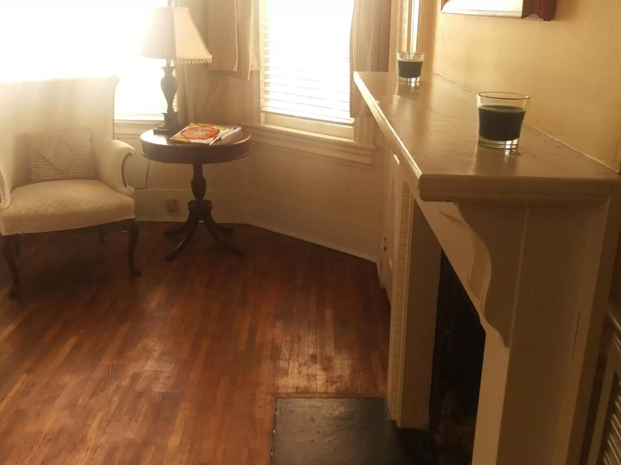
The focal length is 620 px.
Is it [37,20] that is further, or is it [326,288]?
[37,20]

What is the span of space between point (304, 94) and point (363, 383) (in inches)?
72.0

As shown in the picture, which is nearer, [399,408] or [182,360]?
[399,408]

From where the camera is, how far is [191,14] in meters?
3.56

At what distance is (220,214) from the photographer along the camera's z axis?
408 centimetres

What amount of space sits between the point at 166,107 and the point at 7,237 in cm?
124

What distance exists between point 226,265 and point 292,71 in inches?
46.6

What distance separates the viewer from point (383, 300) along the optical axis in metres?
3.06

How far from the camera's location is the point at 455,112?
1.24 m

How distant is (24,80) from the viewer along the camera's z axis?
11.0ft

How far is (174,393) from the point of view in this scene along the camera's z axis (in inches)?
91.5

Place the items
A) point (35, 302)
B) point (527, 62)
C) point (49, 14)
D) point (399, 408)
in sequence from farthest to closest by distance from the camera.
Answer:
point (49, 14), point (35, 302), point (399, 408), point (527, 62)

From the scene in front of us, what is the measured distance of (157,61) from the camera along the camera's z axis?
3.83 meters

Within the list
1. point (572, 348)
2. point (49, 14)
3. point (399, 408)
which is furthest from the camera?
point (49, 14)

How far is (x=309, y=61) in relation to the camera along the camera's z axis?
11.4 ft

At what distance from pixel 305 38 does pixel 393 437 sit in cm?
227

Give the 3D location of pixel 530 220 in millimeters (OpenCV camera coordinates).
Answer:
(308, -17, 855)

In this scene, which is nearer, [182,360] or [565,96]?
[565,96]

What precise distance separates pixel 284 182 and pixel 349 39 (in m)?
1.05

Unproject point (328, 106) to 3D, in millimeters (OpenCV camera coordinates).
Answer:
(101, -713, 3497)

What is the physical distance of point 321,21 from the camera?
337 centimetres

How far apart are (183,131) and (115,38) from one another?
888 mm

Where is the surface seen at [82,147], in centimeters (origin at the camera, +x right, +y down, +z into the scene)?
(-125, -47, 344)
